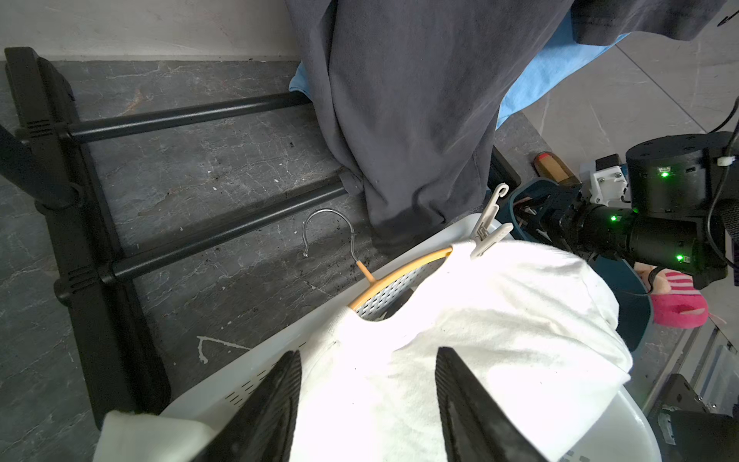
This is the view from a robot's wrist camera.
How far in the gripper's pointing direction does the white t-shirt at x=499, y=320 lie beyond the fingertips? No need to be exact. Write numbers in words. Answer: One hundred fourteen millimetres
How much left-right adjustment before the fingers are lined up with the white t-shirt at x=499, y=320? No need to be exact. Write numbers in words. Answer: One hundred twenty-two millimetres to the right
